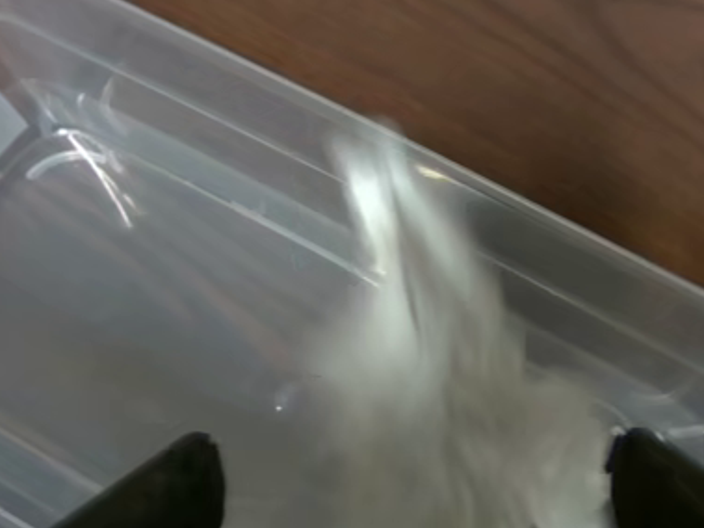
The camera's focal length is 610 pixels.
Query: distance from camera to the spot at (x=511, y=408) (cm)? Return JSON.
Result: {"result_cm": 22.6}
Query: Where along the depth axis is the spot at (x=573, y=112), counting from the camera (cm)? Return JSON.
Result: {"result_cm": 28.8}
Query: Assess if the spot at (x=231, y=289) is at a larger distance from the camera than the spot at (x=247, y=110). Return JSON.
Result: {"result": true}
